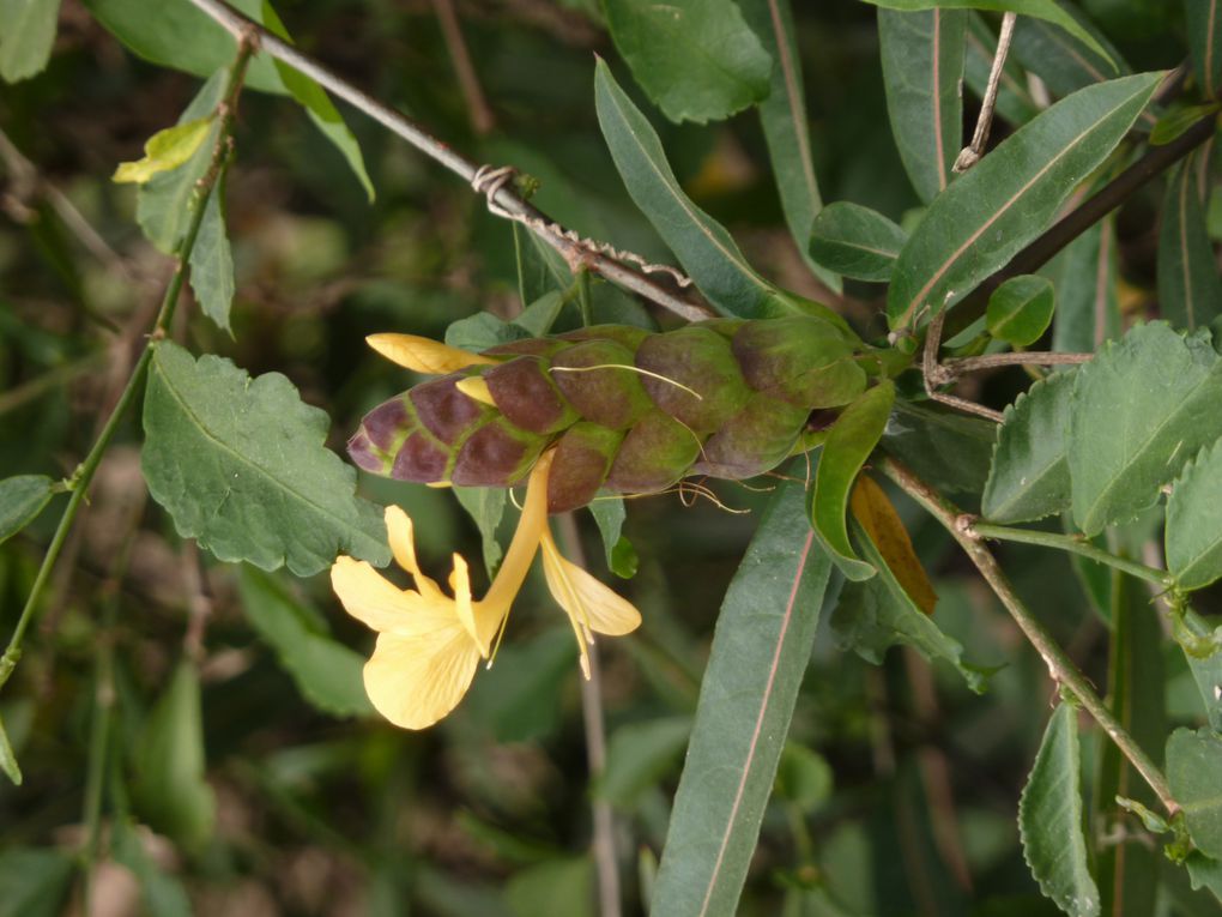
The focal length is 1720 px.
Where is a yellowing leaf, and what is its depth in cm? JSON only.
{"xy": [893, 542], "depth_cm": 22.3}
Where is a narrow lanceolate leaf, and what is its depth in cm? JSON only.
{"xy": [1010, 195], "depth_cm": 20.8}
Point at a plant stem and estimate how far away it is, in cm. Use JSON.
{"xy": [1032, 625], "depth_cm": 20.7}
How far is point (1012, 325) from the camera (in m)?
0.212
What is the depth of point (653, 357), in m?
0.198
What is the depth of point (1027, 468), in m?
0.212
